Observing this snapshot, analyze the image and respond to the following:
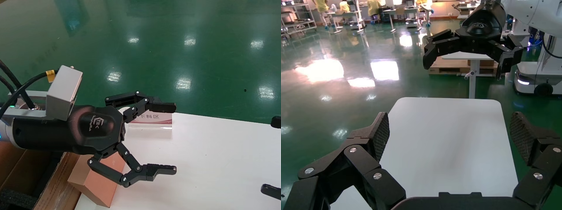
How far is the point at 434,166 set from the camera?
26.95 inches

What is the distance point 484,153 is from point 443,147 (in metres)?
0.159

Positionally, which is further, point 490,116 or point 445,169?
point 490,116

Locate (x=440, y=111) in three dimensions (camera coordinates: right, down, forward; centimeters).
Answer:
(9.4, 3.4, 95.6)

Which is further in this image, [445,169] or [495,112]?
[495,112]

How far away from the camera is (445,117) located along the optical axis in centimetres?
91.6

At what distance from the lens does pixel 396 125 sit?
2.848 ft

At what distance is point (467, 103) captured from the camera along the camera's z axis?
3.332 ft

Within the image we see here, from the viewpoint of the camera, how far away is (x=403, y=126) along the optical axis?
0.864 m

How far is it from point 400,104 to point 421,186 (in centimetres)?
48.8

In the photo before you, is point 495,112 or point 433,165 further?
point 495,112

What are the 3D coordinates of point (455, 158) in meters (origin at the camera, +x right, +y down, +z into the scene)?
(0.130, 0.202, 0.709)

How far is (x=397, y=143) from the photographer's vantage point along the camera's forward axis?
30.48 inches

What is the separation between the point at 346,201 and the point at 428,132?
39.6 cm

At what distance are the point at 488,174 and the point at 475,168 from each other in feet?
0.154

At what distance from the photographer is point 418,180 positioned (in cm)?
63.7

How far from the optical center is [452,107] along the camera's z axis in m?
0.985

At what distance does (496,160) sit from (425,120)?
1.177ft

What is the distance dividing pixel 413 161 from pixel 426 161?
0.154 ft

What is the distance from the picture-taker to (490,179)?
62.8 centimetres

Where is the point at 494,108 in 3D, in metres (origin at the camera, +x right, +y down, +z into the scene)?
(0.380, 0.020, 0.976)
